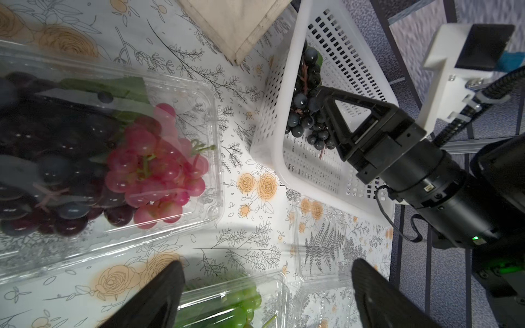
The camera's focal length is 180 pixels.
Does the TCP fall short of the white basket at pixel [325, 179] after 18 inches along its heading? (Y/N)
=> N
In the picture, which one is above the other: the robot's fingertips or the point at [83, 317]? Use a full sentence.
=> The robot's fingertips appear above the point at [83, 317] in the picture.
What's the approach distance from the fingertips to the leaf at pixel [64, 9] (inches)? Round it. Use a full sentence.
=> Along the gripper's pointing direction, the leaf at pixel [64, 9] lies ahead of the fingertips by 5 inches.
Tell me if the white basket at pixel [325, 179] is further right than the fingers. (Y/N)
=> Y
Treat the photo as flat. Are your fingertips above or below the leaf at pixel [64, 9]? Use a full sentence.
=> The fingertips appear below the leaf at pixel [64, 9] in the photo.
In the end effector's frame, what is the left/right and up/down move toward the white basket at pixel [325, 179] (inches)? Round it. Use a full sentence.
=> The in-plane displacement from the gripper axis to the white basket at pixel [325, 179] amounts to 5 inches to the right and 5 inches down.
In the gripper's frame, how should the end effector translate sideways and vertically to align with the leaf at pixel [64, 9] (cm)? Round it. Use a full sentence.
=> The sideways and vertical offset from the gripper's axis to the leaf at pixel [64, 9] is 18 centimeters to the left and 13 centimeters up.
